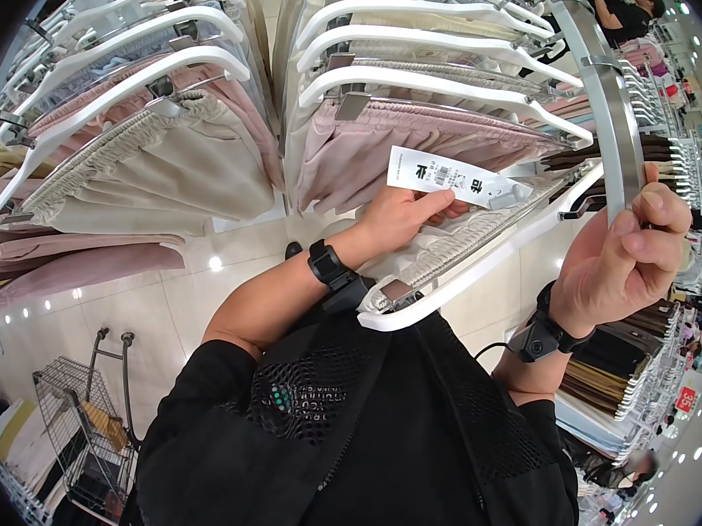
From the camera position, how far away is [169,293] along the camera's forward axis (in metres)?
1.364

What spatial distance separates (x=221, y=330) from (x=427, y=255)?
27.2 centimetres

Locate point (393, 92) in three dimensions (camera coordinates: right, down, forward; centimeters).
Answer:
(5.0, -20.6, 28.3)

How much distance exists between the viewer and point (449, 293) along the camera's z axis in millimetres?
188

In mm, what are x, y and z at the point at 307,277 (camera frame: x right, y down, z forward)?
(-53, 17, 330)

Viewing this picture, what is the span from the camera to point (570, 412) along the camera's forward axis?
1.123 meters

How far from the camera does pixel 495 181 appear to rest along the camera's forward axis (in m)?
0.287

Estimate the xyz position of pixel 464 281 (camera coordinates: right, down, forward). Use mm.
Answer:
(83, 13, 188)

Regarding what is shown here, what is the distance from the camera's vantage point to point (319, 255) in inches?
12.76

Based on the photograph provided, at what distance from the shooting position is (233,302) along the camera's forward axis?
0.344m

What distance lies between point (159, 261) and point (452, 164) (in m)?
0.962

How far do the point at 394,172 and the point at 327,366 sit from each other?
21.3 cm

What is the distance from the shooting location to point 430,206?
0.961 ft

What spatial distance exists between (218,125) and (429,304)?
0.907ft

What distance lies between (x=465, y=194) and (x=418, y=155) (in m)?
0.075

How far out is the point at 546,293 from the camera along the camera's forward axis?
226 mm

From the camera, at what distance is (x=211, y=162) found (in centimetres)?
34.6
